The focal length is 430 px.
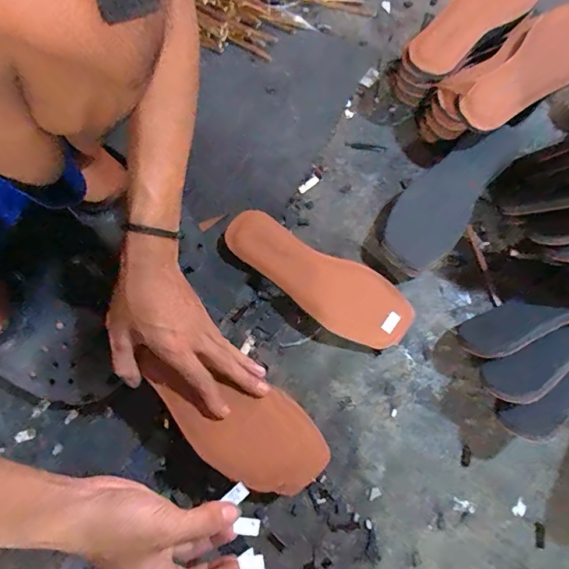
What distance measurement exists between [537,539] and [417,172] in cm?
44.6

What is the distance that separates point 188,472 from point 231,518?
0.148m

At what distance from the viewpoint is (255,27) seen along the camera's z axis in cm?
63.9

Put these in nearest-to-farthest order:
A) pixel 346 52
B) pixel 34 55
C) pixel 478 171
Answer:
pixel 34 55 → pixel 478 171 → pixel 346 52

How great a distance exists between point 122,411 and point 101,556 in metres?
0.199

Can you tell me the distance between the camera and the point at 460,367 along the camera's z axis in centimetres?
50.2

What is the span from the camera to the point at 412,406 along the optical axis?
49.0cm

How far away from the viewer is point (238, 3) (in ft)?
2.088

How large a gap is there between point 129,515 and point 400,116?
57.5 cm

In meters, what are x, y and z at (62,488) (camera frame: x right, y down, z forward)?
(-0.160, 0.147, 0.307)

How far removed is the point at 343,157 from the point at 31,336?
1.468 feet

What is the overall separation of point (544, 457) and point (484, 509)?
8.8cm

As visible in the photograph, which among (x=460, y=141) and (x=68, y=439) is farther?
(x=460, y=141)

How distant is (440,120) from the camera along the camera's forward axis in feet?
1.843

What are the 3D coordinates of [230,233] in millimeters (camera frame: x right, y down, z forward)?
(-66, -62, 520)

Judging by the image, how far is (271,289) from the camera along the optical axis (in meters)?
0.532

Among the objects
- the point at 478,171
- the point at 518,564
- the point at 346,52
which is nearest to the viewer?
the point at 518,564

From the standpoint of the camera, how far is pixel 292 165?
0.590m

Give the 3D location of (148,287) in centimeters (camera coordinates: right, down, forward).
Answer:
(-11.9, 0.3, 37.5)

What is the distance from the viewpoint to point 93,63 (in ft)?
0.703

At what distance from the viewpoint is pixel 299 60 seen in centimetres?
62.7

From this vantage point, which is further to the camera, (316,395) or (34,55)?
(316,395)

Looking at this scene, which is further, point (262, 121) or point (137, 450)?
point (262, 121)
